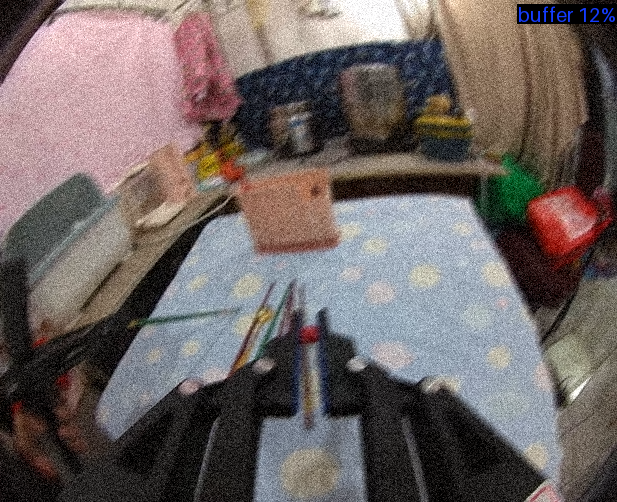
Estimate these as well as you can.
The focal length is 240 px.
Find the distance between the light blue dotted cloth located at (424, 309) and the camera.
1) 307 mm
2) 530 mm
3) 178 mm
1)
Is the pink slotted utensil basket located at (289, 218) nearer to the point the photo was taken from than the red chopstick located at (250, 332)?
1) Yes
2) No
2)
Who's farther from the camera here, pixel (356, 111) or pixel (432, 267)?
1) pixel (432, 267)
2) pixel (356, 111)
2)
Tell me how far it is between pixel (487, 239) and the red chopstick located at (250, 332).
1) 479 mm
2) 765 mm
1)
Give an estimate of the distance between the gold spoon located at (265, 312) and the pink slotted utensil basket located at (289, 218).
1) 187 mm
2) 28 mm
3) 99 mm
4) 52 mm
1)
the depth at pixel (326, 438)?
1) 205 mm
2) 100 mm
1)
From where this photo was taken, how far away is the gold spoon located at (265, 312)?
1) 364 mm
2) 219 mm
1)
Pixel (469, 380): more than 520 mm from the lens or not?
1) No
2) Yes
1)
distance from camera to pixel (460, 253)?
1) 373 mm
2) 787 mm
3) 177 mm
1)
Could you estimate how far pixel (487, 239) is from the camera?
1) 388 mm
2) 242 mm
1)
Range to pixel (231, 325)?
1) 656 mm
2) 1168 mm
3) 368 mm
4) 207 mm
3)
